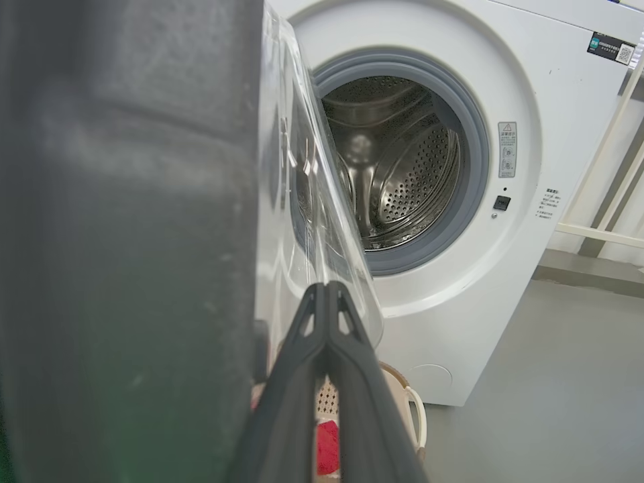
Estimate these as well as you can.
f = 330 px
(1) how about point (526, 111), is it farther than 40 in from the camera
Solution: Nope
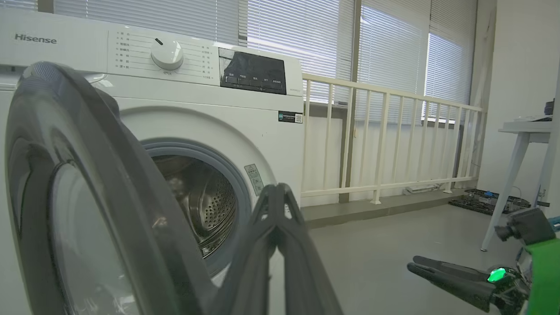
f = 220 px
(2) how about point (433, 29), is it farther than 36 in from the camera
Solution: Yep
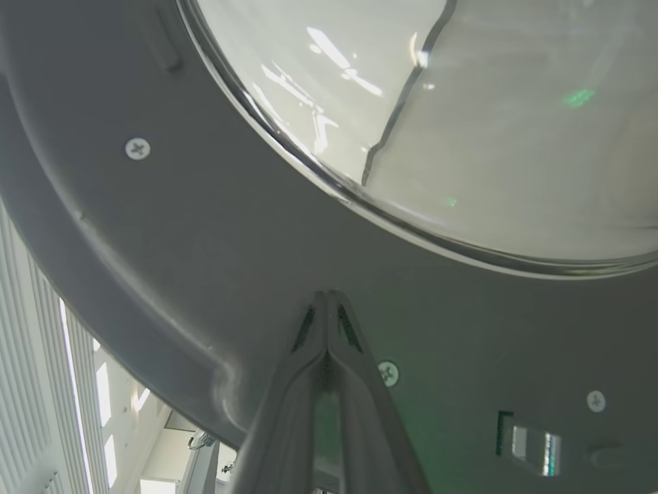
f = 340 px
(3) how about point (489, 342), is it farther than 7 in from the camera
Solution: Nope
